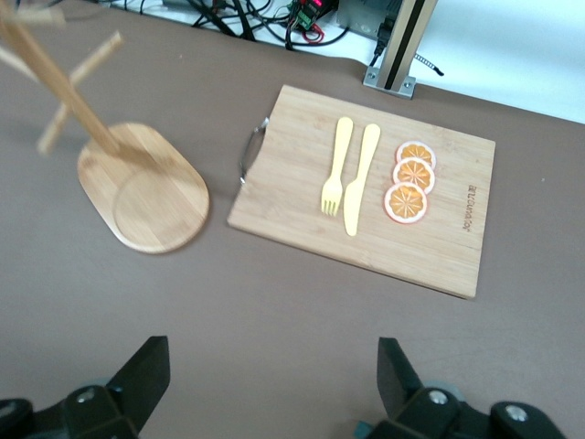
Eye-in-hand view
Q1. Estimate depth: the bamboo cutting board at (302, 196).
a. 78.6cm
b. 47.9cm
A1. b. 47.9cm

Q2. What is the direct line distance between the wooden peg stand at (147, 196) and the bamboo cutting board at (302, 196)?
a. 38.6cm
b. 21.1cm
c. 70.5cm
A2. b. 21.1cm

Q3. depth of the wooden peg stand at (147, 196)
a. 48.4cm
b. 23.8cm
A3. a. 48.4cm

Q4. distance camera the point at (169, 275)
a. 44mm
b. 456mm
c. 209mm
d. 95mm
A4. b. 456mm

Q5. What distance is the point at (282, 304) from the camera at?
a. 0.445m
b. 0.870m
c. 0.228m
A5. a. 0.445m

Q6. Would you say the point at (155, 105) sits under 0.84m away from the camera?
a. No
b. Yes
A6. b. Yes

